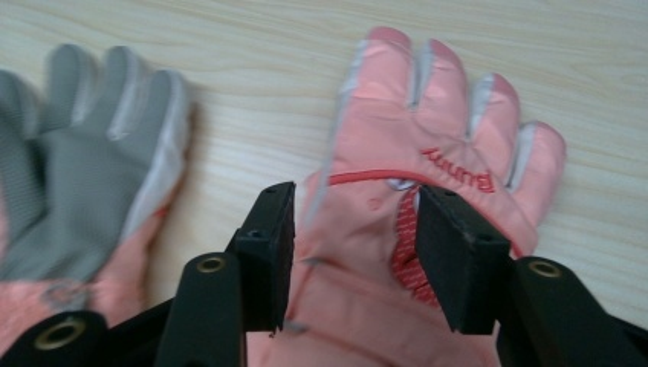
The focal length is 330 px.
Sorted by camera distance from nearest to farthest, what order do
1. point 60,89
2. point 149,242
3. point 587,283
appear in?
1. point 587,283
2. point 149,242
3. point 60,89

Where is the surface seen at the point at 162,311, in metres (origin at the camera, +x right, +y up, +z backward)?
(-0.031, -0.025, -0.064)

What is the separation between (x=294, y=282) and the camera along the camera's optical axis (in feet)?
0.39

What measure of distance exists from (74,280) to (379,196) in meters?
0.13

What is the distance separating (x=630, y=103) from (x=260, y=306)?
0.736 feet

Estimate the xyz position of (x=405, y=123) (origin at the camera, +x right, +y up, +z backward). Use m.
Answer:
(0.034, 0.025, -0.138)

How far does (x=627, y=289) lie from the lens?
14.6cm

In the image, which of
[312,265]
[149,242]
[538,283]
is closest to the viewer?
[538,283]

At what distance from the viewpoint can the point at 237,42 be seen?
0.23m

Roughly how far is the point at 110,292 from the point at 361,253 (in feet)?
0.37

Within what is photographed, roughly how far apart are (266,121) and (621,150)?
0.632 ft

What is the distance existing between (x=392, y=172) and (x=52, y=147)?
0.17 m

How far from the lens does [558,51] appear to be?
0.20 m

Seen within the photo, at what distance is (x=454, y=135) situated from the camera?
0.470 ft

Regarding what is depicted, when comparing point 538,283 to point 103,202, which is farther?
point 103,202

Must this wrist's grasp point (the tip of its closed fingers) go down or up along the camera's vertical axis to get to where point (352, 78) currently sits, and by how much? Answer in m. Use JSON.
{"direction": "up", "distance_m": 0.054}

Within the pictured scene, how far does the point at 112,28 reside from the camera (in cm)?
25.0

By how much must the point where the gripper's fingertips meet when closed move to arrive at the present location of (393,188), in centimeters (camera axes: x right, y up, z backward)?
(1.8, 0.4, -1.4)

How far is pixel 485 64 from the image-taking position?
0.664ft

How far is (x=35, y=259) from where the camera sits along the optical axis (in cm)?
13.6

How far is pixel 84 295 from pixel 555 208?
0.22 meters

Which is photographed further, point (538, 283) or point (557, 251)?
point (557, 251)

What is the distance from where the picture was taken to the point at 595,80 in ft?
0.62

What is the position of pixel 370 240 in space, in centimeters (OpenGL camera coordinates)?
(1.7, -2.1, -12.1)

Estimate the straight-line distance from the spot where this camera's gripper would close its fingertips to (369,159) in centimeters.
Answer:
2.5

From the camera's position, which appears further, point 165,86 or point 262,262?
point 165,86

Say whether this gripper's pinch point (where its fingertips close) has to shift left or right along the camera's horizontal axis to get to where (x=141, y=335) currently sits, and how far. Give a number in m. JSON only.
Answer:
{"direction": "left", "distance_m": 0.042}
